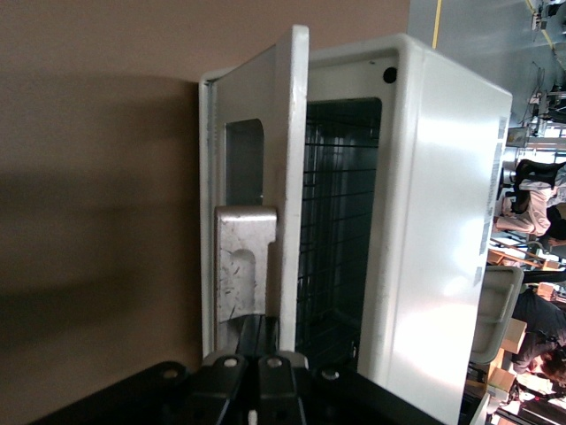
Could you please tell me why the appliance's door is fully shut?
It isn't shut; the door is partly open.

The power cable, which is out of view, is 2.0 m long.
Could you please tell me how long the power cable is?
The power cable is 2.0 m long.

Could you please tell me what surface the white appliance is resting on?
The white appliance is resting on a plain brown surface.

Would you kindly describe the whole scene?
A white, oven-like appliance with a partly open door and a wire rack inside sits on a brown surface, with a black gripper close to its handle. The view is turned sideways, and a busy workspace with people, boxes and a grey floor appears in the background.

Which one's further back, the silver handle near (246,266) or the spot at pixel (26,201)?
the spot at pixel (26,201)

